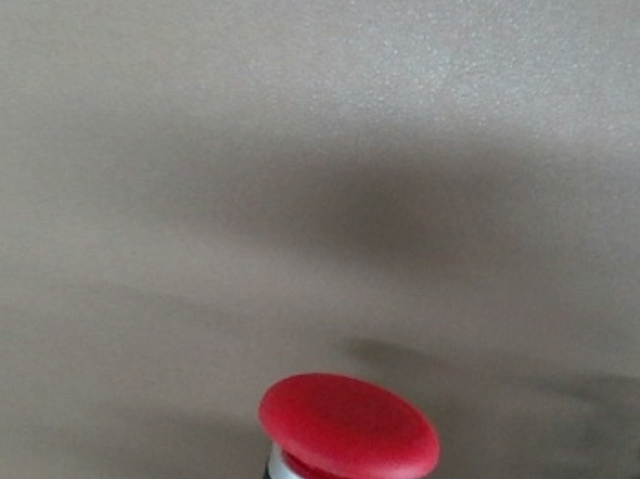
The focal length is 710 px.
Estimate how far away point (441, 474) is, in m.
0.214
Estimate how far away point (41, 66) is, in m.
0.198
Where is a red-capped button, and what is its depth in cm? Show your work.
Position in the image: (348, 432)
Endpoints: (258, 413), (437, 458)
Apparent size = √((437 - 258)² + (458 - 413)²) = 185 px
Physical size ≈ 4.2 cm
Distance = focal length · physical size / apparent size = 710 · 4.2 / 185 = 16.1 cm
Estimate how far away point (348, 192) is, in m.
0.197
